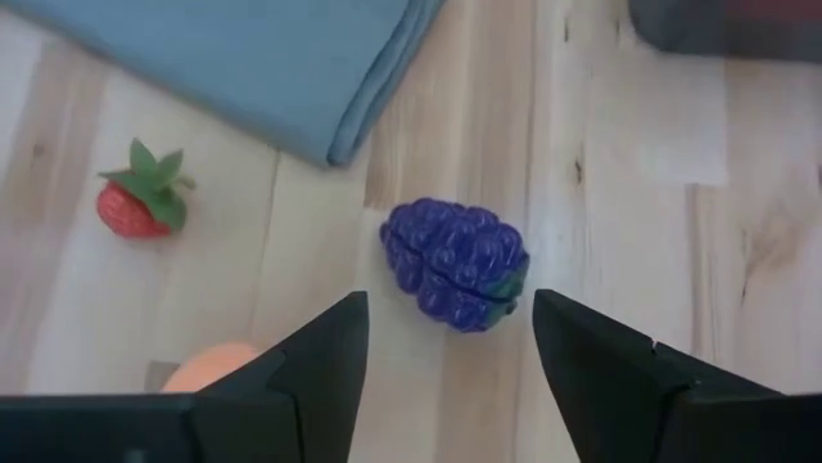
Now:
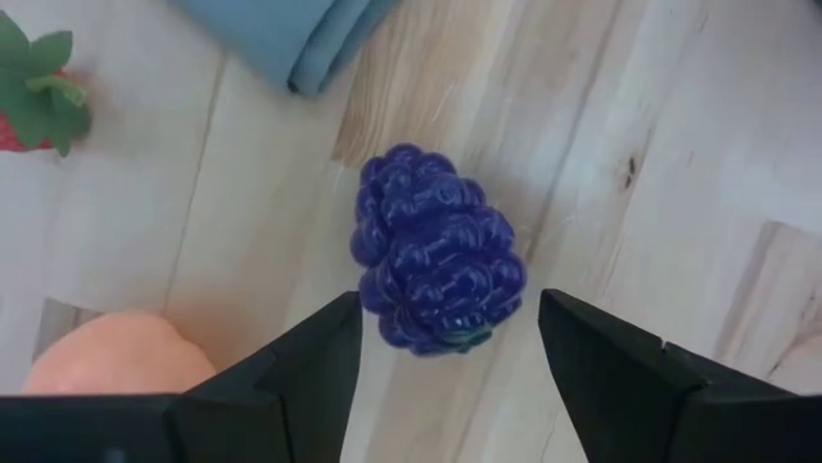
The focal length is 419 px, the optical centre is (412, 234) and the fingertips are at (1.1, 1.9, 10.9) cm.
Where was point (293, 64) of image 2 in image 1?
[330, 143]
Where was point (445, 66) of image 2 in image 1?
[430, 128]
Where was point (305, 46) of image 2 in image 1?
[337, 128]
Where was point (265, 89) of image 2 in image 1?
[309, 168]
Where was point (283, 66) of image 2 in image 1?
[323, 146]
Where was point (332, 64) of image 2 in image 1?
[355, 141]
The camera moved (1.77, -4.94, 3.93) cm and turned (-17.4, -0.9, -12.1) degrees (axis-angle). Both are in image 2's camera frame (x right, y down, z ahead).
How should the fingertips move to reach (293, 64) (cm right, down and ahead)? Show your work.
In image 1: (330, 143)
Lens distortion: small
Without the rotation = (330, 143) rotated by (17.4, 0.9, 12.1) degrees = (365, -21)
Disparity in y = -21 − 64 = -85 px
Pixels from centre = -21 − 234 = -255 px
Depth = (focal length × move down − pixels from centre × move ahead) / disparity = (419 × (-4.94) − (-255) × 3.93) / (-85) = (-2069.86 − (-1002.15)) / (-85) = -1067.71 / (-85) = 12.6 cm
Right of the camera = (x − centre x) × depth / focal length = (293 − 412) × 12.6 / 419 = -3.6 cm
Down from the camera = (y − centre y) × depth / focal length = (64 − 234) × 12.6 / 419 = -5.1 cm
Offset = (right, down, depth) − fingertips = (-3.6, -5.1, 12.6) − (1.1, 1.9, 10.9) = (-4.7, -7.0, 1.7) cm
Between the fingers? no
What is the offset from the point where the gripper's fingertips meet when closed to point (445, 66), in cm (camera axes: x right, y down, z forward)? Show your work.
In image 1: (430, 128)
Lens distortion: small
Without the rotation = (430, 128) rotated by (17.4, 0.9, 12.1) degrees = (479, -15)
Disparity in y = -15 − 66 = -81 px
Pixels from centre = -15 − 234 = -249 px
Depth = (focal length × move down − pixels from centre × move ahead) / disparity = (419 × (-4.94) − (-249) × 3.93) / (-81) = (-2069.86 − (-978.57)) / (-81) = -1091.29 / (-81) = 13.5 cm
Right of the camera = (x − centre x) × depth / focal length = (445 − 412) × 13.5 / 419 = 1.1 cm
Down from the camera = (y − centre y) × depth / focal length = (66 − 234) × 13.5 / 419 = -5.4 cm
Offset = (right, down, depth) − fingertips = (1.1, -5.4, 13.5) − (1.1, 1.9, 10.9) = (0.0, -7.3, 2.6) cm
Between the fingers? no
